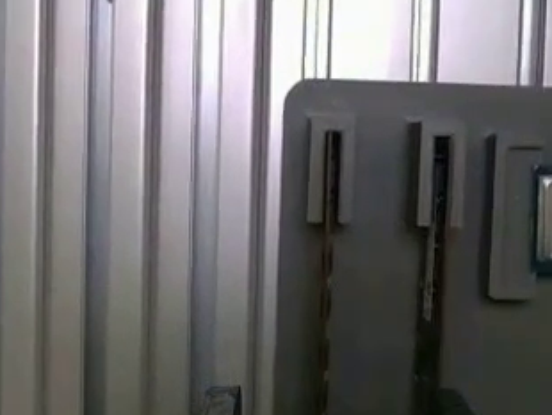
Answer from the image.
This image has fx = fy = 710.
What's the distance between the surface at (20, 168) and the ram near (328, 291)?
about 12.1 cm
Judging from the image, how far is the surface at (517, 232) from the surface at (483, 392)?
about 6.0 cm
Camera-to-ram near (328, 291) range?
about 24.9 cm
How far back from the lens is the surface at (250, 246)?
about 26.1 cm
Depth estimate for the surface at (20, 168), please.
about 26.0 cm
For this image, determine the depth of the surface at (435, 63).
about 25.4 cm
